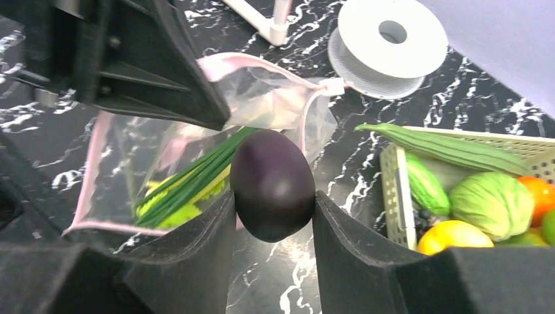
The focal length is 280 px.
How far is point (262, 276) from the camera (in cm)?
38.9
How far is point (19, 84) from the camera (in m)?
0.447
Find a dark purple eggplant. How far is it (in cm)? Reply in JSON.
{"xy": [270, 176], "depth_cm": 12.5}
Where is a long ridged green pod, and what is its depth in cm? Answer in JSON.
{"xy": [468, 154], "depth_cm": 40.9}
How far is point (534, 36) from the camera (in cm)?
49.8
